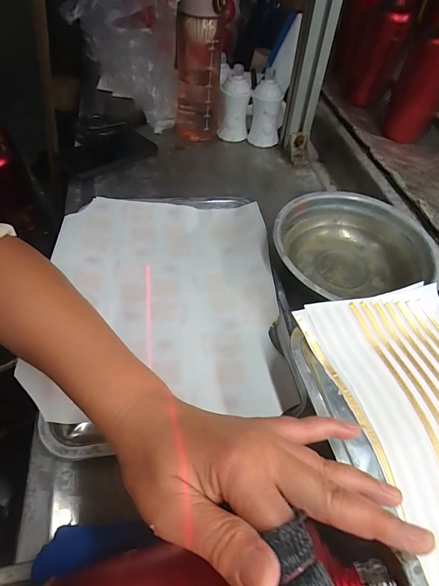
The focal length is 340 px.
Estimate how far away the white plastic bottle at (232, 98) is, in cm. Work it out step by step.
Opposite edges: (238, 64), (231, 142)
Real size ~ 14.6 cm
Size in pixels = sqrt((238 - 231)**2 + (142 - 64)**2) = 78 px
Distance from the camera = focal length * real size / size in pixels = 340 * 14.6 / 78 = 63.6 cm
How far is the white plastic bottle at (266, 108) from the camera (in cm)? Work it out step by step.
Opposite edges: (270, 68), (262, 148)
Real size ~ 14.5 cm
Size in pixels = sqrt((270 - 262)**2 + (148 - 68)**2) = 80 px
Distance from the camera = focal length * real size / size in pixels = 340 * 14.5 / 80 = 61.6 cm
